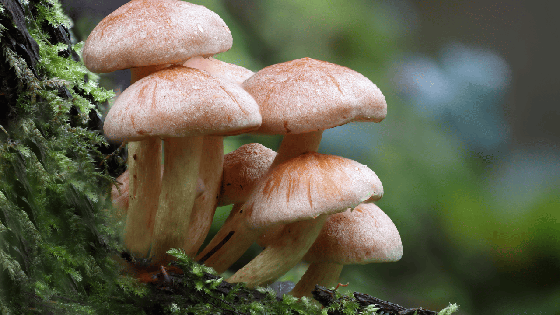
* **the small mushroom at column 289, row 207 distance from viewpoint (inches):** 5
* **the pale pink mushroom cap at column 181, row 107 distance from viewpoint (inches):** 5
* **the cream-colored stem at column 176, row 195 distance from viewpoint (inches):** 6
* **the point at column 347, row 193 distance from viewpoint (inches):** 5
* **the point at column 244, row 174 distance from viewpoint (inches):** 7
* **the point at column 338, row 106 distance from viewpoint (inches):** 5
